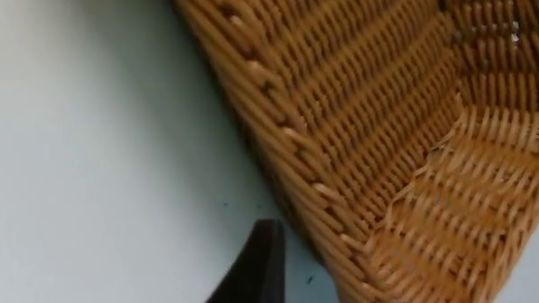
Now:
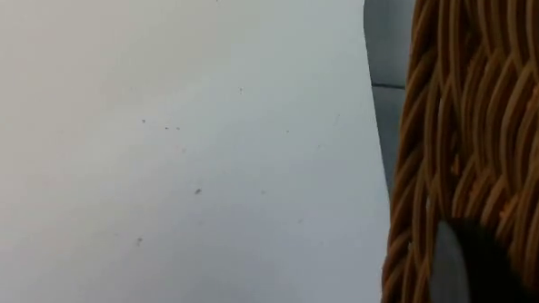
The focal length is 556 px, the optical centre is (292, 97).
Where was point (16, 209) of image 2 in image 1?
out of view
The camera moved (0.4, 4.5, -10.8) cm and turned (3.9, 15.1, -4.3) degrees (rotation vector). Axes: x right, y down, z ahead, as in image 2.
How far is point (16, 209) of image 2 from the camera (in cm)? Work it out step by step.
Same point in image 1: out of view, so can't triangulate
Estimated depth ≈ 28.2 cm
